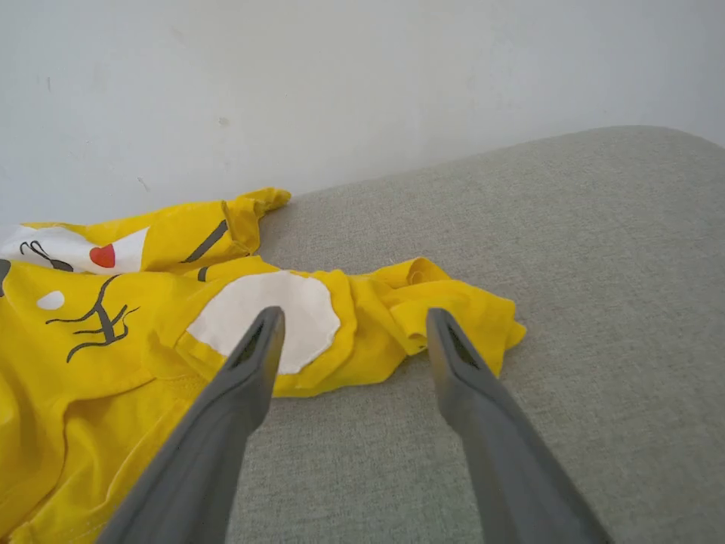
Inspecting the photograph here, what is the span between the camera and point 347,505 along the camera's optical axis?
0.140m

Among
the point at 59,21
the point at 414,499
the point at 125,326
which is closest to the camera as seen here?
the point at 414,499

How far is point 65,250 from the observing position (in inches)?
10.16

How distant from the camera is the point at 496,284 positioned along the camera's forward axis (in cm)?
20.8

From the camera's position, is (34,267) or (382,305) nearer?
(382,305)

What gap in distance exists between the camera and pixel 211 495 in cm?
6.2

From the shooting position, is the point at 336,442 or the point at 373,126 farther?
the point at 373,126

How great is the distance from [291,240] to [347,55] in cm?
21.6

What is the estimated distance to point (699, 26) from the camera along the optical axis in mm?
369

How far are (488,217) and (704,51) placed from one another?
1.209 feet

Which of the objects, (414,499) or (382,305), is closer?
(414,499)

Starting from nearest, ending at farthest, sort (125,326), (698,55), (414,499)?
(414,499), (125,326), (698,55)

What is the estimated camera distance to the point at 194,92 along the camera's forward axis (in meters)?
0.378

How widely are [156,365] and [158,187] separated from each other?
1.139ft

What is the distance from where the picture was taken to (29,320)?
23.0cm

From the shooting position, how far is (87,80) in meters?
0.358

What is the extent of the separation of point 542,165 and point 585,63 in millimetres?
188

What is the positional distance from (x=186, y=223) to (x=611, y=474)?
0.251m

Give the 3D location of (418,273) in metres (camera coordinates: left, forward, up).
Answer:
(-0.030, 0.204, -0.001)

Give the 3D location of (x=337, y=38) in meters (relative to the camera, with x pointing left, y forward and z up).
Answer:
(0.025, 0.356, 0.225)

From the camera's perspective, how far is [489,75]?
0.395 metres

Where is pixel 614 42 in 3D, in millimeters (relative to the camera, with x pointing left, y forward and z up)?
(-259, 379, 236)

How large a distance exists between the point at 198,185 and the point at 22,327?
26.4cm
